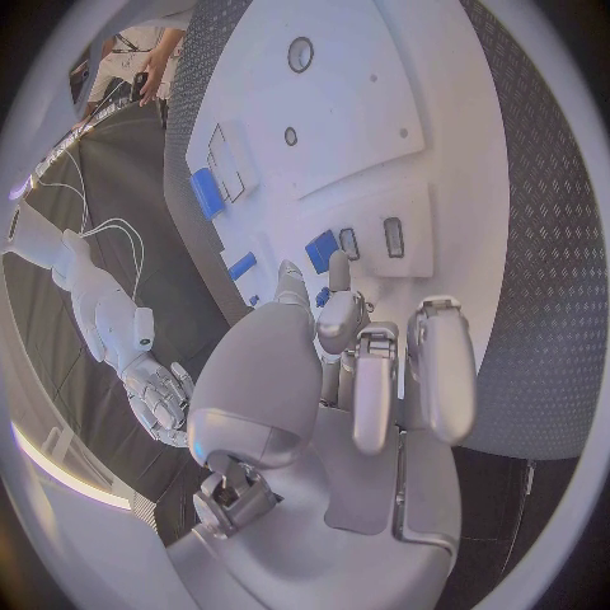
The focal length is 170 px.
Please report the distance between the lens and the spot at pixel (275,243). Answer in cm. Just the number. 20
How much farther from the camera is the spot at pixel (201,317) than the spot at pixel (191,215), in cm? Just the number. 64
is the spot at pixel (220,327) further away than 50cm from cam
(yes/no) yes
